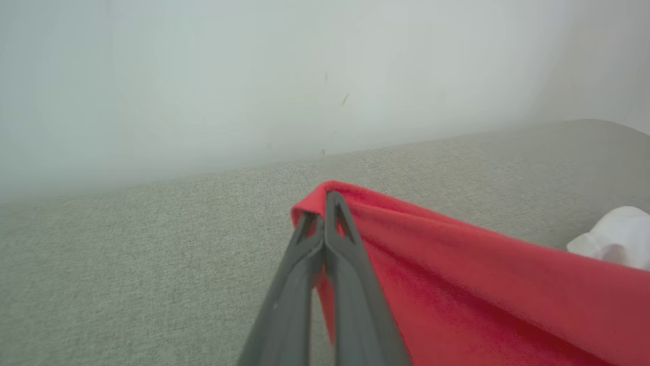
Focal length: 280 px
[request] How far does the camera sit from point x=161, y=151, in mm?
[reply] 379 mm.
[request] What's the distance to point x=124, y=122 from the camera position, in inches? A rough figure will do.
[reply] 13 in.
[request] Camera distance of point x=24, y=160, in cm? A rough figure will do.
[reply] 32 cm.
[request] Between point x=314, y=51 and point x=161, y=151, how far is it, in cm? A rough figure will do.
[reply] 25 cm.
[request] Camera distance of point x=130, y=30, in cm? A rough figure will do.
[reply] 29 cm.
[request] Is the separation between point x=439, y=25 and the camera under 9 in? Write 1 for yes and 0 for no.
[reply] 0
